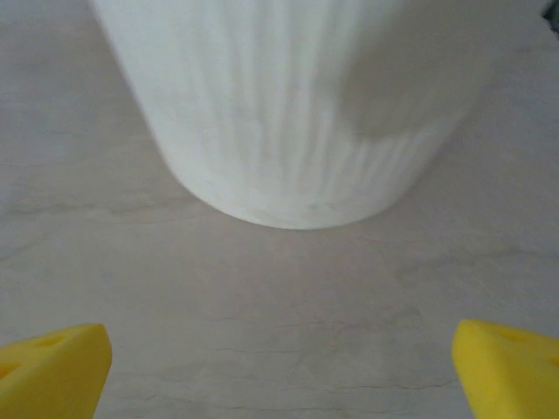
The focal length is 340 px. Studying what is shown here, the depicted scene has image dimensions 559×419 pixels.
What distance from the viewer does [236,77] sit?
0.408ft

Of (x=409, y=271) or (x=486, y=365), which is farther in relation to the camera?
(x=409, y=271)

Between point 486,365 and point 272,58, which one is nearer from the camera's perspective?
point 486,365

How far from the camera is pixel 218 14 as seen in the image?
4.13 inches

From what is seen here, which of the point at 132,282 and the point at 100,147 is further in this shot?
the point at 100,147

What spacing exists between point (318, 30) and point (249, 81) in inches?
1.23

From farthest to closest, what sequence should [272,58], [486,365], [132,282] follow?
[132,282]
[272,58]
[486,365]

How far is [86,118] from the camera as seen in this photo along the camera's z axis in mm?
277

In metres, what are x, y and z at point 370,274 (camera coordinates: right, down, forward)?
(0.058, 0.039, 0.208)

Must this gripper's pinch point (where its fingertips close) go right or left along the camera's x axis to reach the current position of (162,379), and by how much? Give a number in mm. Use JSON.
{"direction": "left", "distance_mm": 59}

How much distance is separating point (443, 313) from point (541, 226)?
10.4 cm

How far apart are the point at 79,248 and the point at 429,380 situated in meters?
0.214

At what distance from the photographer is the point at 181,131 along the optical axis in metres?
0.172

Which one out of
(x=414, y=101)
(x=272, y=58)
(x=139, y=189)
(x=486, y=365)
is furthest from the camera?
(x=139, y=189)

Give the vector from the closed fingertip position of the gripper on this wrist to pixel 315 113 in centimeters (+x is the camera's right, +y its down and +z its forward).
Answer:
(1.4, -7.3, 4.3)

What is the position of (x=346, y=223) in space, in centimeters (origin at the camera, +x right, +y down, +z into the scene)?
(4.7, 0.9, 22.6)

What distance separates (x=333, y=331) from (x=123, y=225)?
0.479ft

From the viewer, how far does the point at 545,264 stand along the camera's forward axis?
216mm

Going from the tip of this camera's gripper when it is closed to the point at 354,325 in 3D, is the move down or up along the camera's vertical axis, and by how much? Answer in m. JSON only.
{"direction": "down", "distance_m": 0.029}

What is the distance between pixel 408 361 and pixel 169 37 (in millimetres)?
188

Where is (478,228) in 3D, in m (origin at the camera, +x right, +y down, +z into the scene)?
(0.136, 0.012, 0.229)

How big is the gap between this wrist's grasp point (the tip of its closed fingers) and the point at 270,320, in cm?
10.2

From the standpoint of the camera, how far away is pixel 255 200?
0.655 feet

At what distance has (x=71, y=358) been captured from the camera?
0.077m

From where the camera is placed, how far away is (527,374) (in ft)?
0.221

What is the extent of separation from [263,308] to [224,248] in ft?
0.149

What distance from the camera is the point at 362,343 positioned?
0.609 feet
